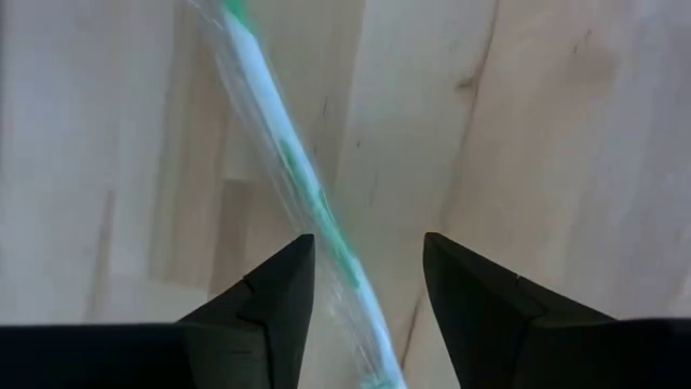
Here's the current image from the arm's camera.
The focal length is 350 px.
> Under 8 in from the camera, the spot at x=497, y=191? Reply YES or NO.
YES
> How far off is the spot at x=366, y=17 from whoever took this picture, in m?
roughly 0.125 m
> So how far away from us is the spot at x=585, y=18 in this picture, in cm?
roughly 11.9 cm
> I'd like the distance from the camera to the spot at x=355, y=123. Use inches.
roughly 5.1 in
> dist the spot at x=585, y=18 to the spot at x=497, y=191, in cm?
roughly 6.5 cm
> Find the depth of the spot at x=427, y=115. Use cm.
roughly 12.7 cm
